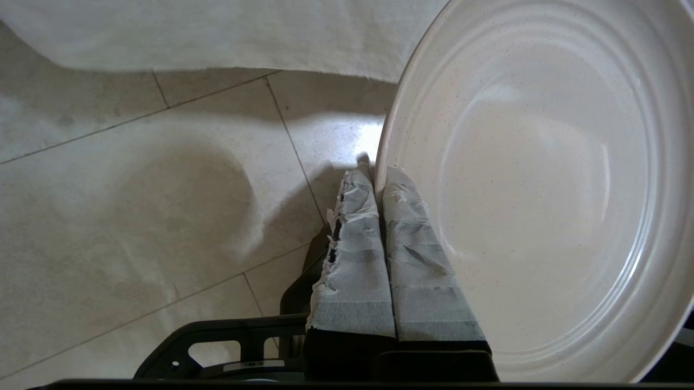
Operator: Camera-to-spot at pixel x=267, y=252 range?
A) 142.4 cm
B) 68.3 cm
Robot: B
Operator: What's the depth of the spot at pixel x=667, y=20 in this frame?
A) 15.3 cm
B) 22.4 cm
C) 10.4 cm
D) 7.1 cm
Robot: A
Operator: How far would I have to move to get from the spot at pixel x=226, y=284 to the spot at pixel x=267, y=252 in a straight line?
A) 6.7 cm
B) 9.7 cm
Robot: B
